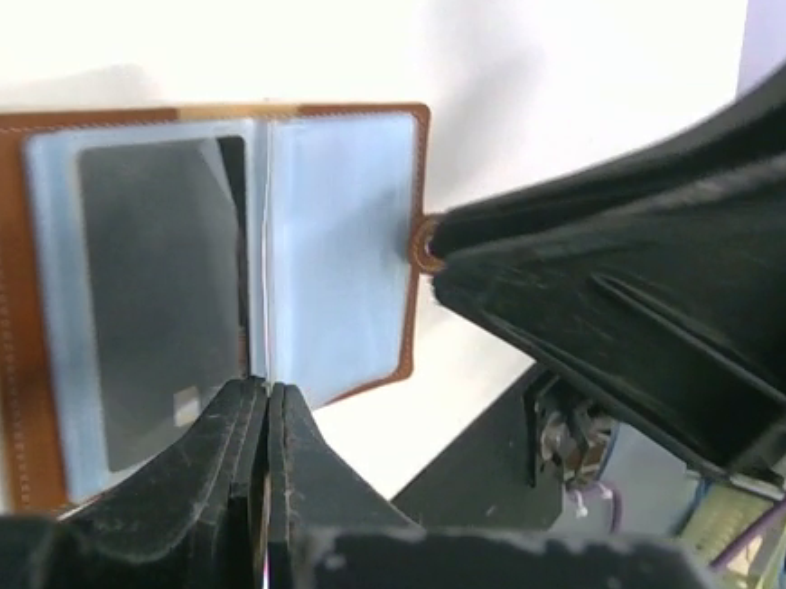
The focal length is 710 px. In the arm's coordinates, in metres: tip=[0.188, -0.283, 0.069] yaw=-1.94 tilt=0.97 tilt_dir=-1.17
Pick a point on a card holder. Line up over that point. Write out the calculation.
Card holder: pixel (176, 252)
Where the gripper would land: (121, 334)
Gap right in the picture ≈ 0.018 m
Gap up in the picture ≈ 0.020 m
Picture right, in the arm's axes = (cos(yaw), sin(yaw)) = (cos(-1.94), sin(-1.94)) = (-0.361, -0.933)
Picture up, in the arm's axes = (-sin(yaw), cos(yaw)) = (0.933, -0.361)
Move = gap right · picture right + gap up · picture up = 0.018 · (-0.361, -0.933) + 0.020 · (0.933, -0.361) = (0.012, -0.024) m
New position = tip + move = (0.188, -0.283) + (0.012, -0.024) = (0.200, -0.307) m
Distance to move = √(0.012² + (-0.024)²) = 0.027 m
Lined up to begin with (within 0.02 m)? 0.027 ≥ 0.02, so no
